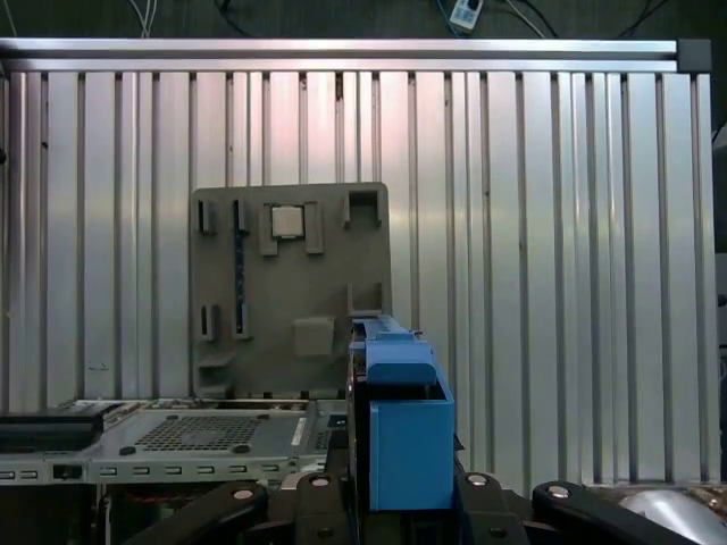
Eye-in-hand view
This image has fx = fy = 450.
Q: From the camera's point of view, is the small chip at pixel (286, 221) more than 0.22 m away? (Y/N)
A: Y
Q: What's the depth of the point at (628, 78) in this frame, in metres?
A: 0.500 m
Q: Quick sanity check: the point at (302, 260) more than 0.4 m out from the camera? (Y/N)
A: Y
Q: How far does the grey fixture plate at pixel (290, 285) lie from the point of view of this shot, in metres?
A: 0.477 m
